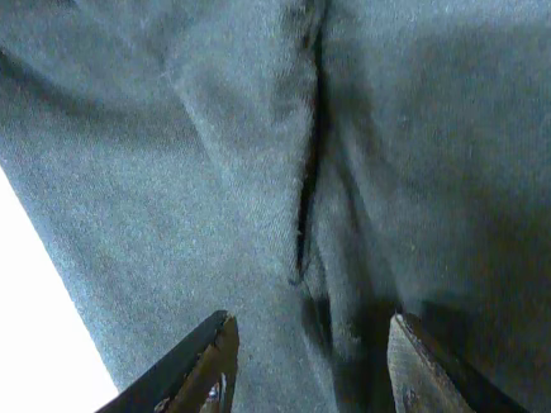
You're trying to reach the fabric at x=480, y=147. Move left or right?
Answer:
right
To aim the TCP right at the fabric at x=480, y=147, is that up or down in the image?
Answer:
up
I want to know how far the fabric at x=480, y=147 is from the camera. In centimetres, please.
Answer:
9.0 centimeters
